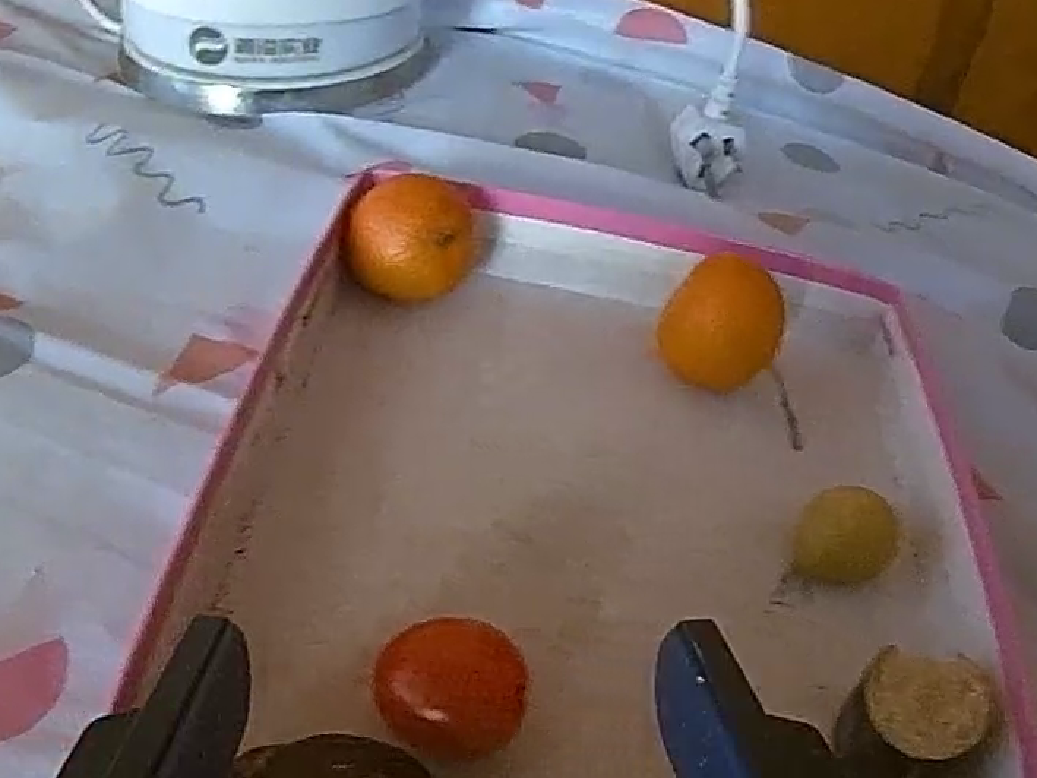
- Which is longer when measured in real life, the yellow-green fruit at (850, 535) or the small orange at (720, 323)?
Options: the yellow-green fruit | the small orange
- the small orange
- To reach the yellow-green fruit at (850, 535), which vertical direction in the picture must the small orange at (720, 323) travel?
Options: down | up
- down
- Tell me which way the small orange at (720, 323) should move sideways to be centred in the frame.
Options: left | right
- left
